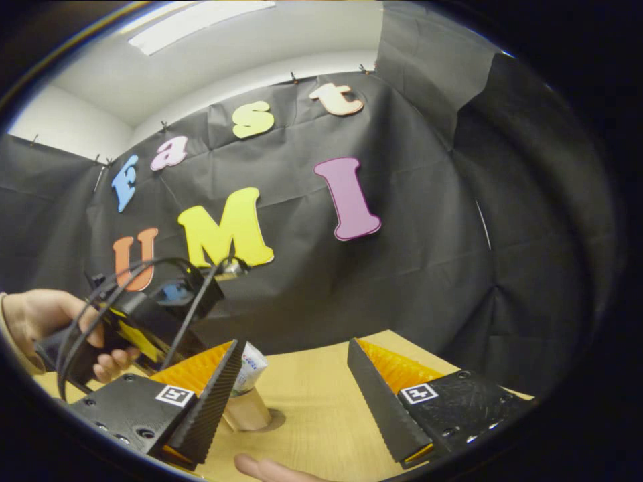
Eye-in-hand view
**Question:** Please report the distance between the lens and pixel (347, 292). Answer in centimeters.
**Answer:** 65.7 cm

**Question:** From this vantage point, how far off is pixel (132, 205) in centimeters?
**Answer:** 79.5 cm

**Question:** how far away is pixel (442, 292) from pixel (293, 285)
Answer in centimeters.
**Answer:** 49.3 cm

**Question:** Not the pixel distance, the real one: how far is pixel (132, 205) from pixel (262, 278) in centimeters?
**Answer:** 87.9 cm

